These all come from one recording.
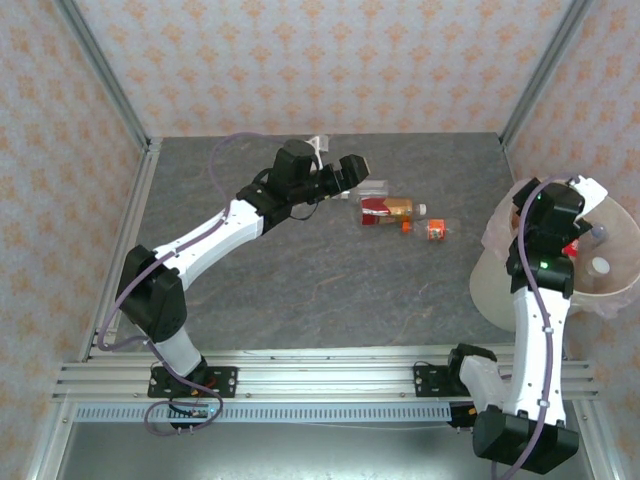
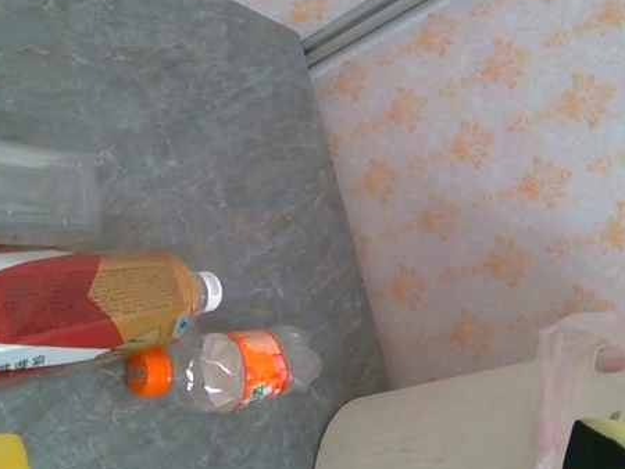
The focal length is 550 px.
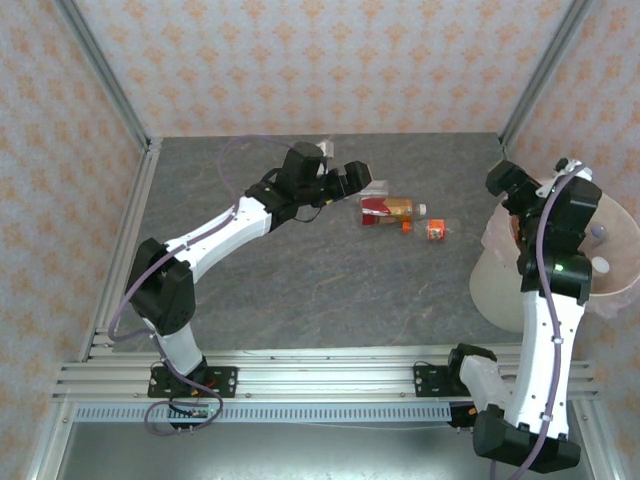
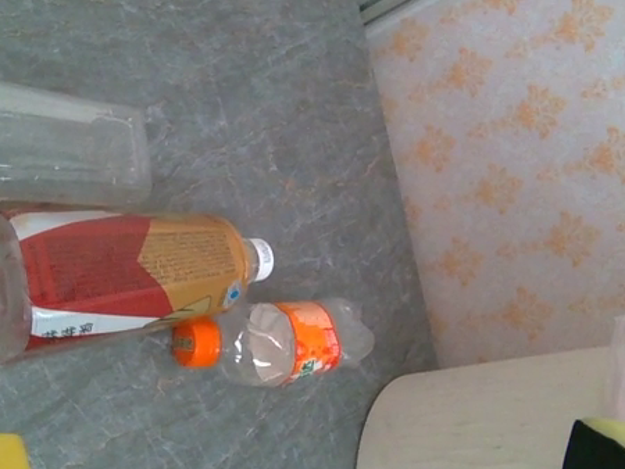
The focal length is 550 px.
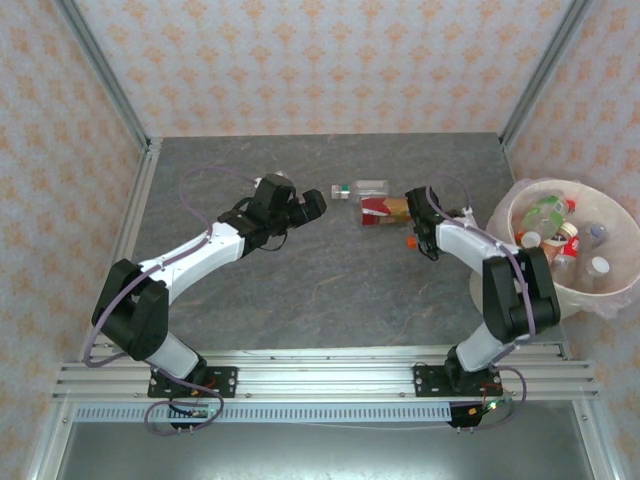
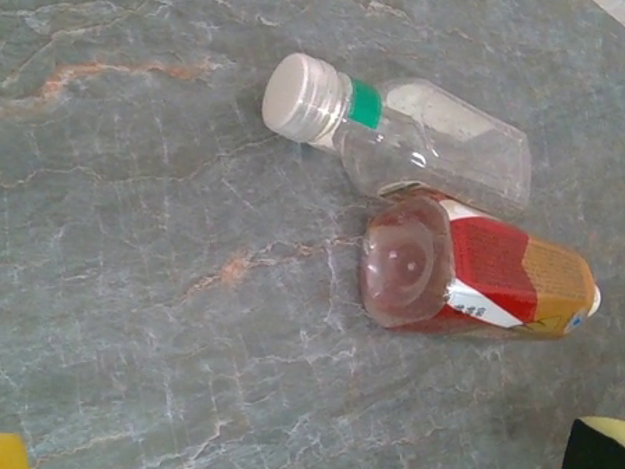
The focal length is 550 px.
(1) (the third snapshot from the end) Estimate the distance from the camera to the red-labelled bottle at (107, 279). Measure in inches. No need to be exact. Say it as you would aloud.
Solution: Ten inches
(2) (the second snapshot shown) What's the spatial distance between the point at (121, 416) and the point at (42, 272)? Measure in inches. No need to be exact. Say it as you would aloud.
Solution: Five inches
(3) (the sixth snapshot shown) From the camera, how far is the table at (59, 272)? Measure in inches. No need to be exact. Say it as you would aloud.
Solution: Eight inches
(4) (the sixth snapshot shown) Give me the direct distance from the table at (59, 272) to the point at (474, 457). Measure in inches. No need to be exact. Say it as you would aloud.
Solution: Eleven inches
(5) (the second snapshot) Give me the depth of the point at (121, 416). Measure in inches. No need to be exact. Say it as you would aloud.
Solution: Fourteen inches
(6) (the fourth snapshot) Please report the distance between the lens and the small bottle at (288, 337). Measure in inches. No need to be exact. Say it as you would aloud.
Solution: Fourteen inches
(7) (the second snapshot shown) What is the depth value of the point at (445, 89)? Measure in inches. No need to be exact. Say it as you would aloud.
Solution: Twenty-six inches
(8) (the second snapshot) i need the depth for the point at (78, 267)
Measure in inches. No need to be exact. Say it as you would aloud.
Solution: Eleven inches
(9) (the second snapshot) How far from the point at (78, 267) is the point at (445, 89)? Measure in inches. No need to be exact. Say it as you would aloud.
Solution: Twenty inches
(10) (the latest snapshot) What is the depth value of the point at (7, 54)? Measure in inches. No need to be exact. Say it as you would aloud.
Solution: Nine inches
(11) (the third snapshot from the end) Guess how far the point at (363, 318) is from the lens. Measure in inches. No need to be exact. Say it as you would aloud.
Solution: Twenty-one inches
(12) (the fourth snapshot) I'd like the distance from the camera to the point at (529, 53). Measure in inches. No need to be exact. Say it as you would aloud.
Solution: Twenty-four inches
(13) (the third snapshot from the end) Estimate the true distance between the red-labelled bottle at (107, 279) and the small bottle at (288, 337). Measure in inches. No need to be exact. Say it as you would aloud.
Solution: Six inches
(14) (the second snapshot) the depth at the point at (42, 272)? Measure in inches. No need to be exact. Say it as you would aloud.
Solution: Eleven inches
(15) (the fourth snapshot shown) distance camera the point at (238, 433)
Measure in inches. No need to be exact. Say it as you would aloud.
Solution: Fifteen inches
